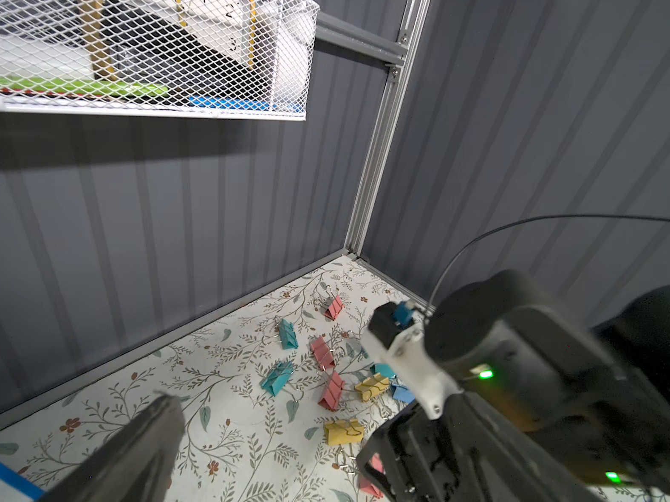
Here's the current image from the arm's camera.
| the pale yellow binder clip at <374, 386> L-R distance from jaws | Right 10 centimeters. |
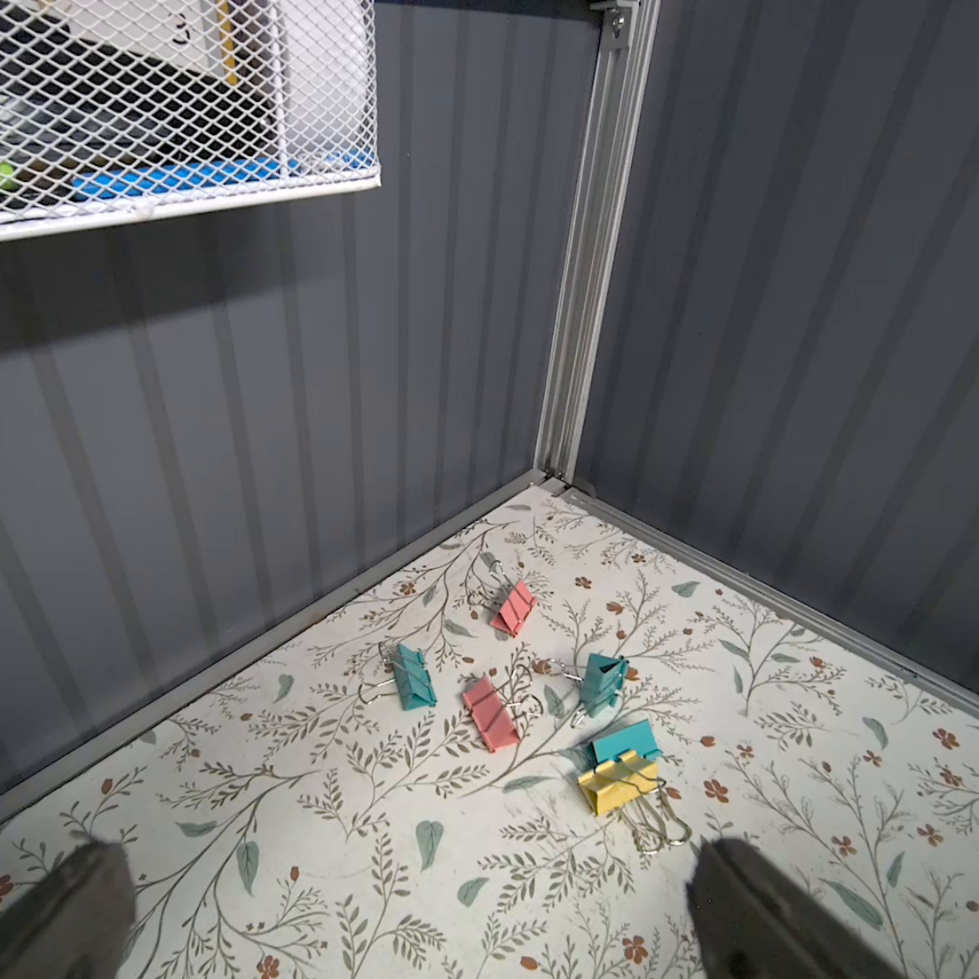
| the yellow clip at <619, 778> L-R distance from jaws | Right 15 centimeters. |
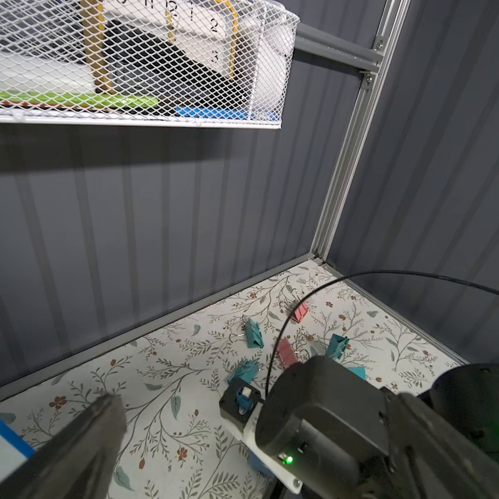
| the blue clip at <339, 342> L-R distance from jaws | Right 15 centimeters. |
